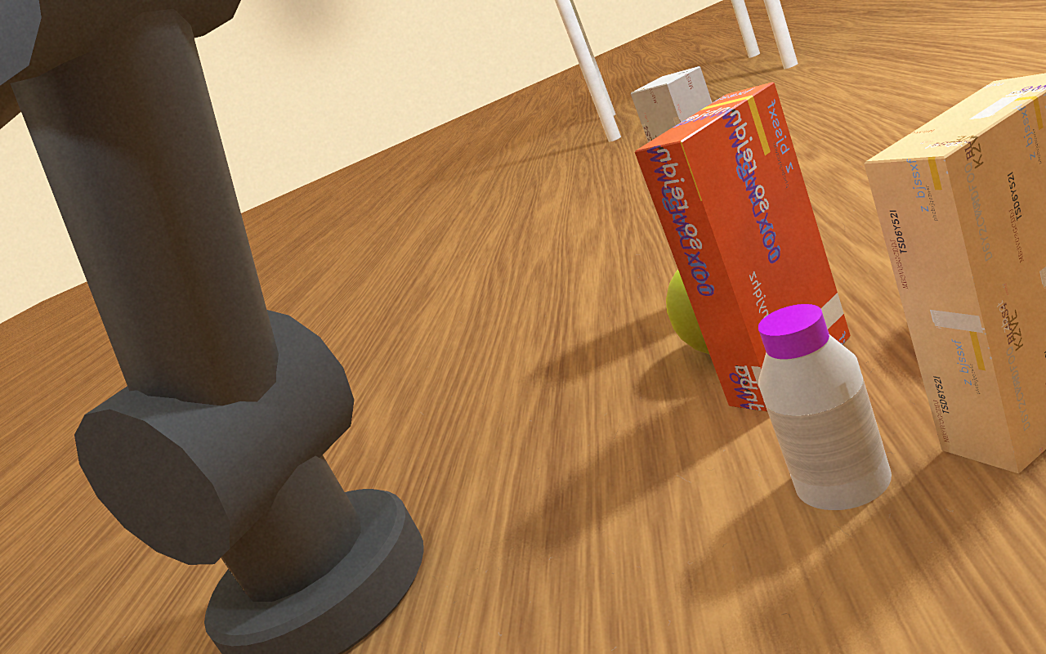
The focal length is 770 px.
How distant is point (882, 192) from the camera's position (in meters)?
0.338

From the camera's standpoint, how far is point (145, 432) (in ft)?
1.275

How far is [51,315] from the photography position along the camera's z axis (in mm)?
3892

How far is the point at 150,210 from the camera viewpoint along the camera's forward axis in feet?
1.163

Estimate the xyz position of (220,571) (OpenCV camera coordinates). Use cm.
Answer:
(-23.4, 18.9, 59.6)

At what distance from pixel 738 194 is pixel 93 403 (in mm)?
1329

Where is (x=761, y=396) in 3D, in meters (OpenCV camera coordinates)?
(0.148, 0.043, 0.481)

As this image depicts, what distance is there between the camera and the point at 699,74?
0.599m

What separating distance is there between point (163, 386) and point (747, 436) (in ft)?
1.087

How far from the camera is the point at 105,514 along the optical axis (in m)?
0.827

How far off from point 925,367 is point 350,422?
0.332 metres

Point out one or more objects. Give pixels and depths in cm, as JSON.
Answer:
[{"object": "bottle", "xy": [820, 411], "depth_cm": 36.1}]

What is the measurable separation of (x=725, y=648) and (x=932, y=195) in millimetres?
210

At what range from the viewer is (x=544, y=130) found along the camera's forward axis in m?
2.324

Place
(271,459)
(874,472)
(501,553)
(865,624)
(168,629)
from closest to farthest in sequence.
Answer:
(865,624) < (874,472) < (271,459) < (501,553) < (168,629)

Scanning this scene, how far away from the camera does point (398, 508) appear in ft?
1.624

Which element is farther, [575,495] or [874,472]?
[575,495]

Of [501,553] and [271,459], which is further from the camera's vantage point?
[501,553]
